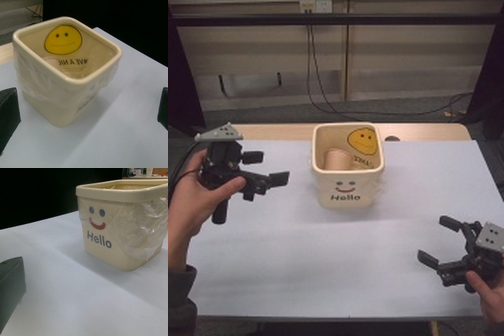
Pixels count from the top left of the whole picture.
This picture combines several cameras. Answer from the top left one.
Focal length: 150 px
farther one between the surface at (119,149) and the bin near (66,68) ... bin near (66,68)
range to the surface at (0,19) (centimetres) ... 167
the surface at (101,115) depth from viewpoint (centimetres) ... 36
closest between the surface at (112,151) and the surface at (76,64) ... surface at (112,151)
the surface at (136,161) depth (centimetres) ... 31
distance camera to the surface at (53,37) (centimetres) ... 34
distance the surface at (112,151) to the bin near (66,68) (centimetres) ... 21
